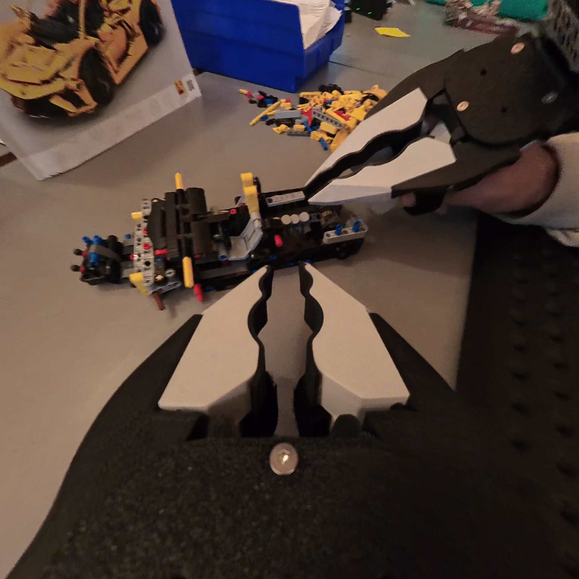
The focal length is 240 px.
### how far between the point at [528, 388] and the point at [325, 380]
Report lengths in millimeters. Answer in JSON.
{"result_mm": 170}

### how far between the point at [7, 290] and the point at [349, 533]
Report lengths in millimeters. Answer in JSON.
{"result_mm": 286}

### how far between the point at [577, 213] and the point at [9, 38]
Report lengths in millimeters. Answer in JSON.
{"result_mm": 497}

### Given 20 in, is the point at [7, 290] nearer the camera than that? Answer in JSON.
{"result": true}

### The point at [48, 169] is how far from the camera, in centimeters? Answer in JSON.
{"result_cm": 26}

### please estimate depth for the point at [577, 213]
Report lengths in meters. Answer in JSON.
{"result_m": 0.20}

